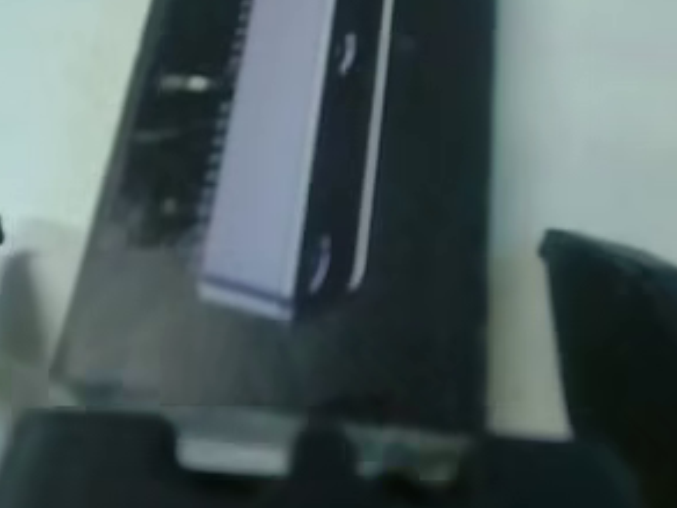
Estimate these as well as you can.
Q: What's the z-distance of pixel column 33, row 335 from the camera? No need to be exact.
A: The range from the camera to pixel column 33, row 335 is 0.12 metres.
Q: How far back from the lens is pixel column 383, row 5? No need to be exact.
A: The z-distance from the camera to pixel column 383, row 5 is 0.11 metres.
Q: Pixel column 258, row 298 or pixel column 627, row 119, farther from camera?
A: As for pixel column 258, row 298 and pixel column 627, row 119, the farther away is pixel column 627, row 119.
Q: Along the viewing direction, how far away is pixel column 230, row 369? No need to be exact.
A: Measured from the camera, pixel column 230, row 369 is 0.09 metres away.
Q: For this image, is the camera closer to pixel column 202, row 379 or not, when compared with pixel column 228, row 82? Write 1 for yes and 0 for no.
A: 1
